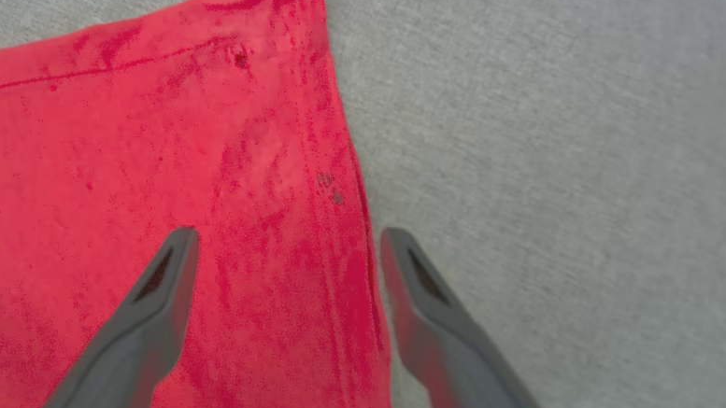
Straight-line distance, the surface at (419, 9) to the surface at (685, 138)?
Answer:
123 mm
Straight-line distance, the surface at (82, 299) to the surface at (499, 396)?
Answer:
151 mm
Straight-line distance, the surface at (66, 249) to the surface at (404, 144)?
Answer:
137 mm
